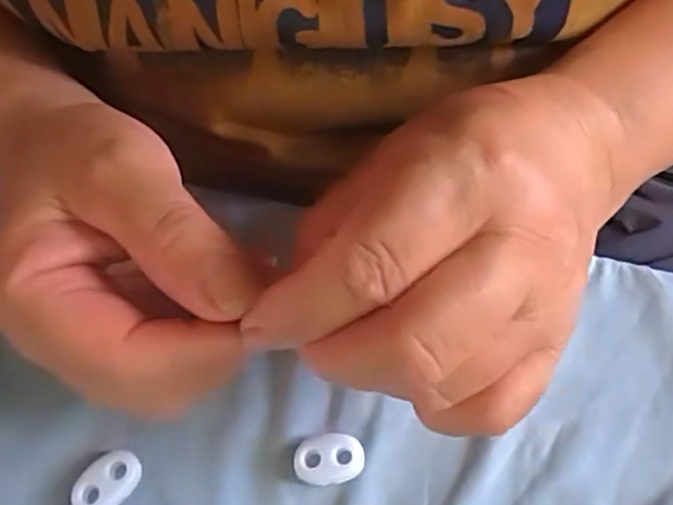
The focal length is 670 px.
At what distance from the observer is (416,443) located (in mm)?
228

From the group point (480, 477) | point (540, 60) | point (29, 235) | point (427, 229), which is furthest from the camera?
point (540, 60)

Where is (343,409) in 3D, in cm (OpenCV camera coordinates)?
(0.3, 5.3, 23.5)

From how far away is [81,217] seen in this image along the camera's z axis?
188 mm

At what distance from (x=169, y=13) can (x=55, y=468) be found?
15.2cm

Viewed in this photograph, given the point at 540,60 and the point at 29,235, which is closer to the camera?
the point at 29,235

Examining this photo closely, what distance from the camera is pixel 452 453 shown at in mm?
225

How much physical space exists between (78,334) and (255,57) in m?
0.11

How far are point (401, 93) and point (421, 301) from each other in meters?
0.12

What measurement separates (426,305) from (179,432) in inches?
4.74

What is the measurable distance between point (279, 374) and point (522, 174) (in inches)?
4.71

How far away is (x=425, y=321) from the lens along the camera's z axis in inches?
5.84

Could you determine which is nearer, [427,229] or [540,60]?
[427,229]

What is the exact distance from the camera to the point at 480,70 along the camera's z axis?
0.789ft

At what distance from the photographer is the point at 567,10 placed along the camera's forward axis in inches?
8.52

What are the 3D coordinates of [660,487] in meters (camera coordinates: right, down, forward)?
(0.106, 0.076, 0.218)

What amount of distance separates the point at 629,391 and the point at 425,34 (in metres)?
0.14

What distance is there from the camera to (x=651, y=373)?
23.6cm

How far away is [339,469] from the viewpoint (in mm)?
221

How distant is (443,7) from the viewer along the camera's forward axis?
8.04 inches

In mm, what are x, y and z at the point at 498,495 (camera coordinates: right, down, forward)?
(53, 78, 220)

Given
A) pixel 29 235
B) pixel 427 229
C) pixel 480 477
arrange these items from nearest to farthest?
pixel 427 229 < pixel 29 235 < pixel 480 477

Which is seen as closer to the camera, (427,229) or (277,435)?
(427,229)
